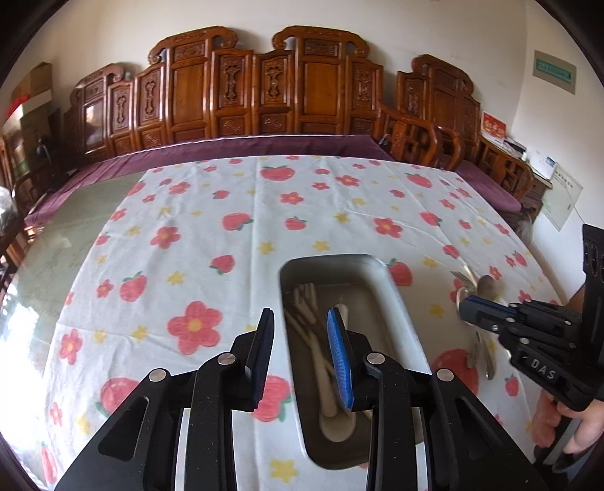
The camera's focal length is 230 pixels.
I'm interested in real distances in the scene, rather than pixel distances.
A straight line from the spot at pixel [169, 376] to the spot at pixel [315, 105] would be 128.3 centimeters long.
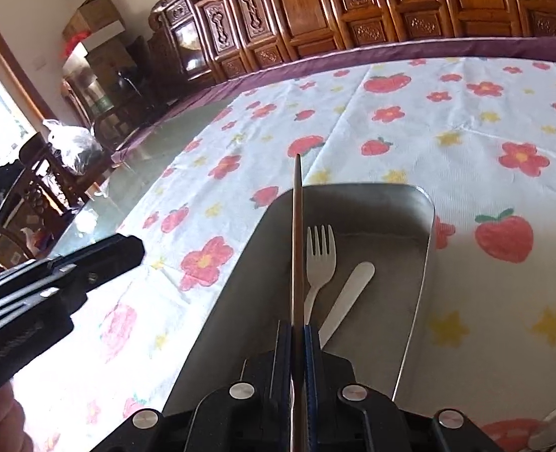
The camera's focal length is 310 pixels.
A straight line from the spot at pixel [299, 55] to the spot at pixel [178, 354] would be 131.5 centimeters long.
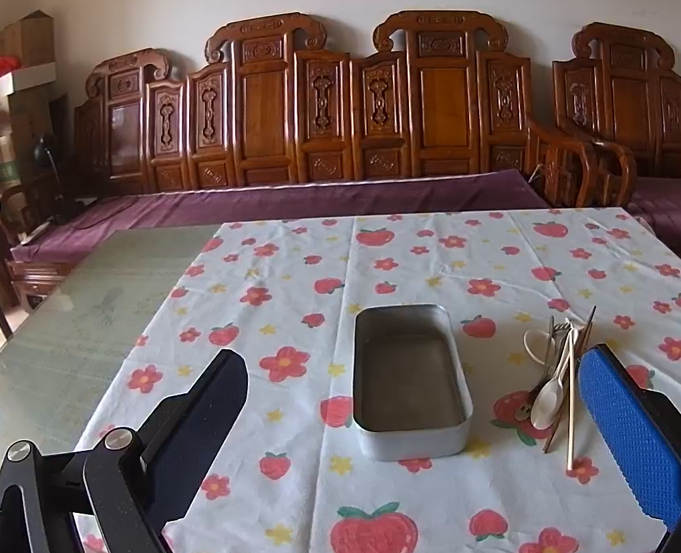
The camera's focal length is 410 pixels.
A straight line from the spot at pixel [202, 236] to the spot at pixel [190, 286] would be 22.8 centimeters long.
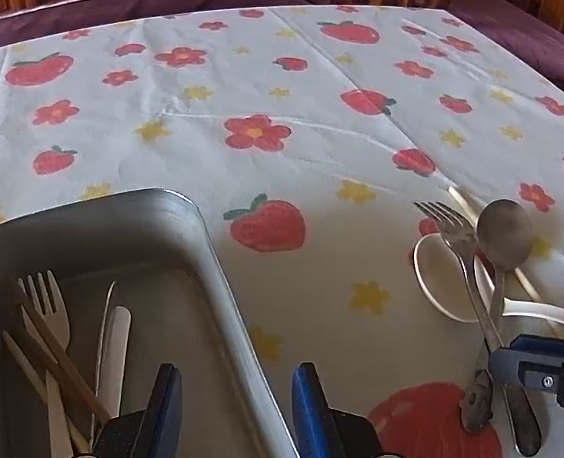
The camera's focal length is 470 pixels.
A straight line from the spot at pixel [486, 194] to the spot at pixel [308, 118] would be 16.4 centimeters long.
